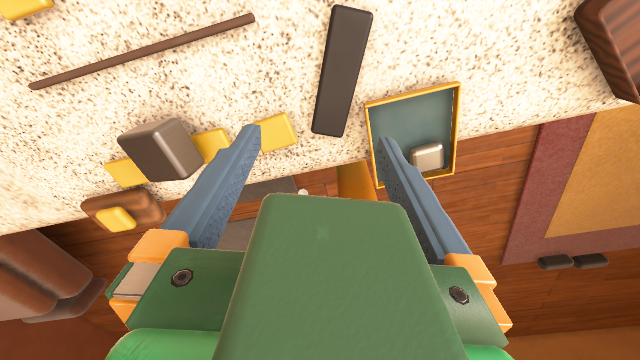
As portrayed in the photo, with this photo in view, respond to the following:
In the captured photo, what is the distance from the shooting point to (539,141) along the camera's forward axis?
134.9 centimetres

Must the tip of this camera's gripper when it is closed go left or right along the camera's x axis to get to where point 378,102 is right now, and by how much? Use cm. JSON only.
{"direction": "right", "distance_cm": 7.8}

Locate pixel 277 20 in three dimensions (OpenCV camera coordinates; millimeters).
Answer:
(-51, -191, 284)

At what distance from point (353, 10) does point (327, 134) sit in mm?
153

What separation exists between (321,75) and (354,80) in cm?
4.4

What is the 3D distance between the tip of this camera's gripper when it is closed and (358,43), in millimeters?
189

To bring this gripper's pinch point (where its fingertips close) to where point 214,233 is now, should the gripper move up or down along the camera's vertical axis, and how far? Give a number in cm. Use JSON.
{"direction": "down", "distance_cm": 4.8}

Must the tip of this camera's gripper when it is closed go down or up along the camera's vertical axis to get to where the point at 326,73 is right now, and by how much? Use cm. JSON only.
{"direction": "up", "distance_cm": 11.0}

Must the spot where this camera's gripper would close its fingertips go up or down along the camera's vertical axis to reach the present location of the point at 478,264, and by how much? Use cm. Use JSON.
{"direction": "down", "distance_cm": 5.5}

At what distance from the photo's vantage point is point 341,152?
0.386 m

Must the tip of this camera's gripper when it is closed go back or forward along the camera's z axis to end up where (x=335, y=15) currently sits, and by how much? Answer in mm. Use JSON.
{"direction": "forward", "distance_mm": 105}

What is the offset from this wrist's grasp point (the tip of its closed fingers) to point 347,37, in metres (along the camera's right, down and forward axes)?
(0.033, -0.143, 0.117)

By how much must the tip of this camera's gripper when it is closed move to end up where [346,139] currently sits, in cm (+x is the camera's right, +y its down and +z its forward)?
(4.2, -3.7, 20.5)

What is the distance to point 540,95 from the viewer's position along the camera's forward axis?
33.1 cm

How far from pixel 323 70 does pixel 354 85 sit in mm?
45

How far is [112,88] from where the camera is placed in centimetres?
33.1

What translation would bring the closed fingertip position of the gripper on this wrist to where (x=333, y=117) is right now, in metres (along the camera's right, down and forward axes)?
(0.020, -0.062, 0.173)

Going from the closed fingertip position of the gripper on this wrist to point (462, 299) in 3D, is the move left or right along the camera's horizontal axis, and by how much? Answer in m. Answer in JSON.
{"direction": "right", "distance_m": 0.035}

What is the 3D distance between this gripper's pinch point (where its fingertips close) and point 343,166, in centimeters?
88.6

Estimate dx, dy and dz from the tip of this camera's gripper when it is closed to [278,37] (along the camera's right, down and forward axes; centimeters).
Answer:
(-5.1, -15.0, 12.8)
